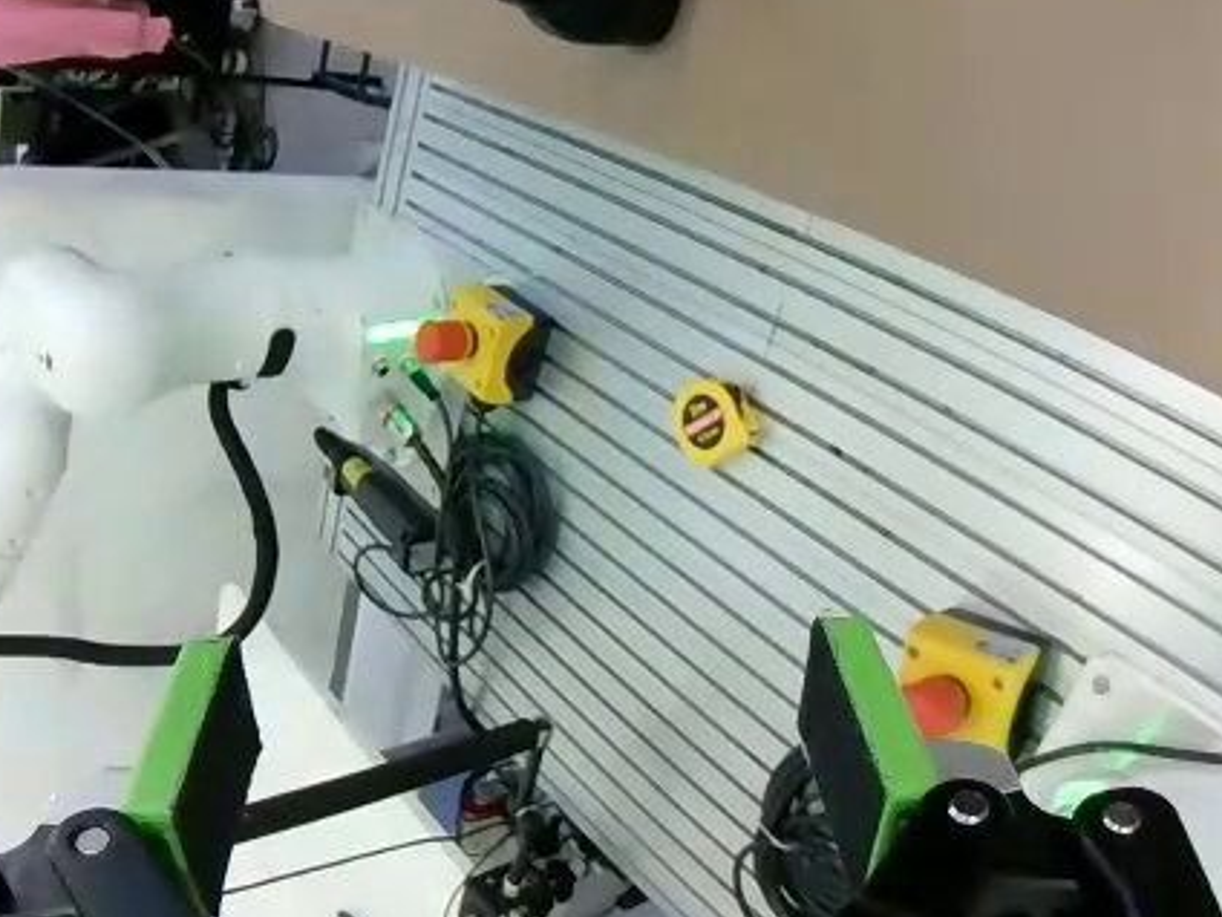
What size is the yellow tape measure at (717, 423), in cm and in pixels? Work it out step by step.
Real span ≈ 6.1 cm
Opposite edges: (696, 380), (734, 458)
Apparent span = √((734 − 696)² + (458 − 380)²) = 87 px
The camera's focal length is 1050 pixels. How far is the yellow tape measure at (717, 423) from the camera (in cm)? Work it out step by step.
Distance from the camera = focal length × real span / apparent span = 1050 × 6.1 / 87 = 73.6 cm
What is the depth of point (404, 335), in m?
0.942
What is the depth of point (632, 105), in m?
0.603
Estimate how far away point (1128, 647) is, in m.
0.501
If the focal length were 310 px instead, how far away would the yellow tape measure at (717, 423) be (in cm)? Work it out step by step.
Distance from the camera = focal length × real span / apparent span = 310 × 6.1 / 87 = 21.7 cm
